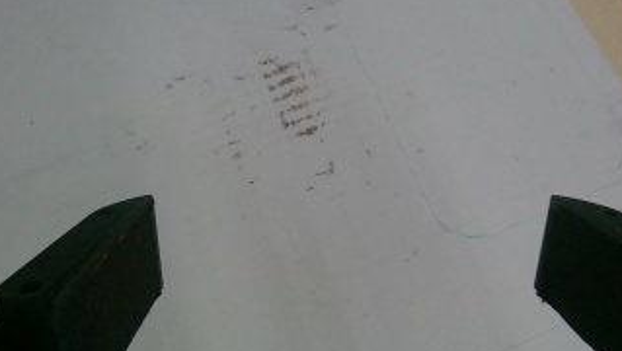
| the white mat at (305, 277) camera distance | 0.28 metres |
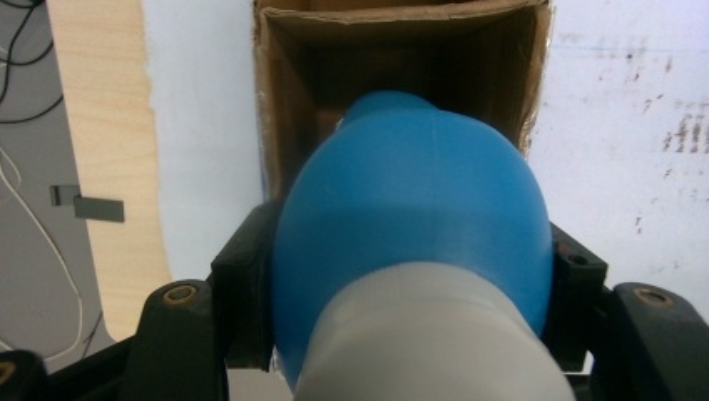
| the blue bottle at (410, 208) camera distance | 0.07 metres |
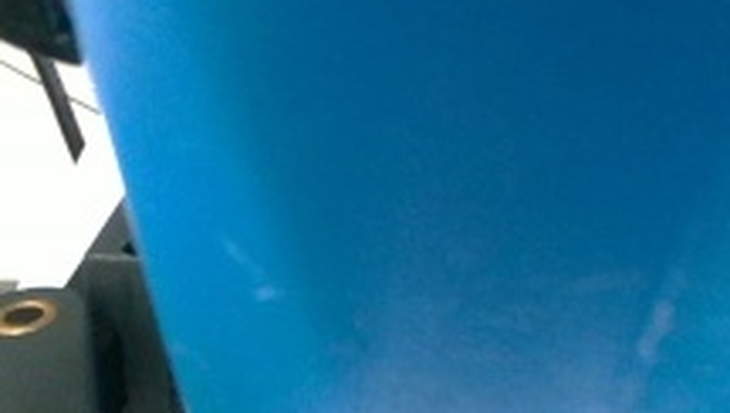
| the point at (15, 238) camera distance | 1.18 metres |
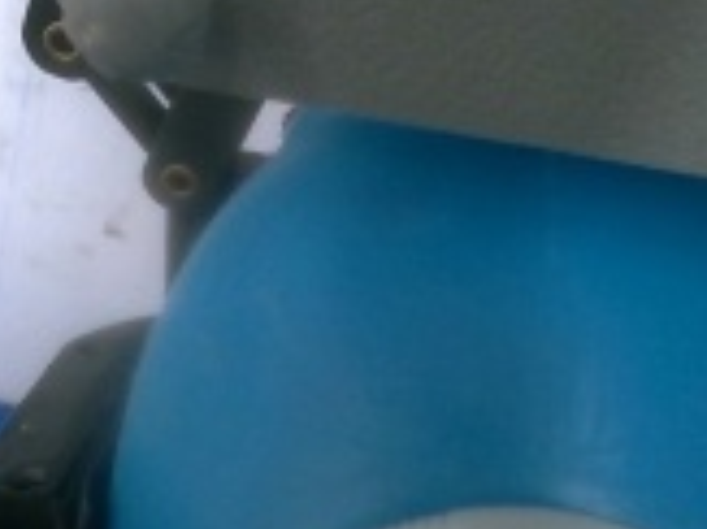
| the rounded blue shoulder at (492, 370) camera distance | 0.07 metres |
